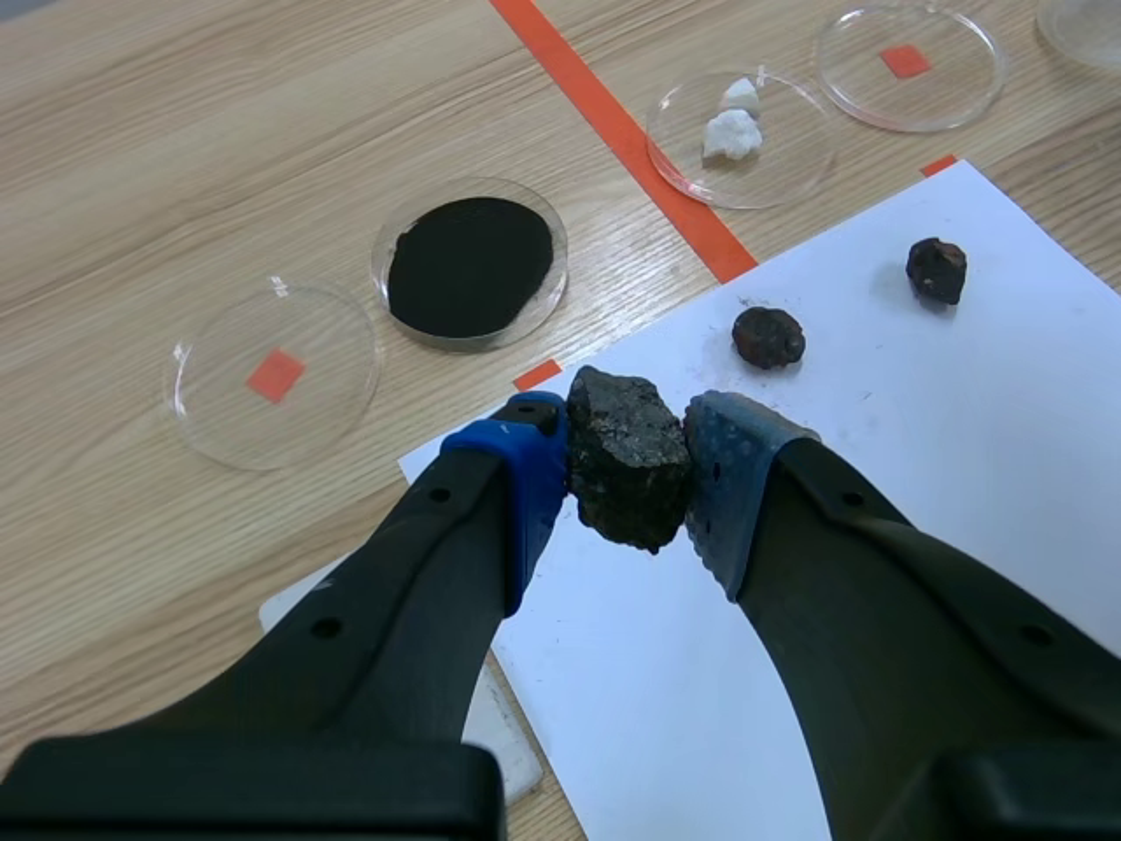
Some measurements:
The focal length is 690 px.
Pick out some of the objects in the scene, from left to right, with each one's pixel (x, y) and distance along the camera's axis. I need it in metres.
- clear petri dish: [279, 375], 0.299 m
- black powder: [465, 268], 0.312 m
- petri dish with black powder: [468, 265], 0.313 m
- white paper sheet: [657, 710], 0.234 m
- white chunk: [734, 134], 0.326 m
- white chunk: [743, 93], 0.336 m
- clear petri dish: [796, 156], 0.332 m
- clear petri dish: [916, 69], 0.352 m

